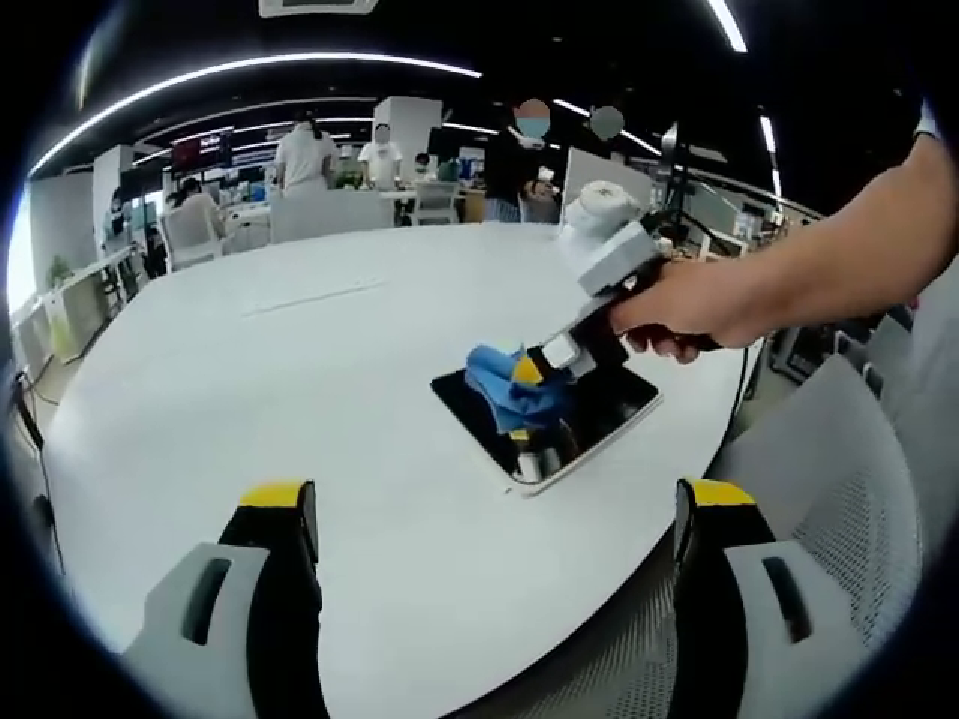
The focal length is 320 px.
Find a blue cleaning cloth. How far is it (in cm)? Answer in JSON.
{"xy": [520, 405], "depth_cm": 29.8}
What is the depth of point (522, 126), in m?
1.466
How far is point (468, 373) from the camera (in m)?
0.350
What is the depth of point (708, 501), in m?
0.076
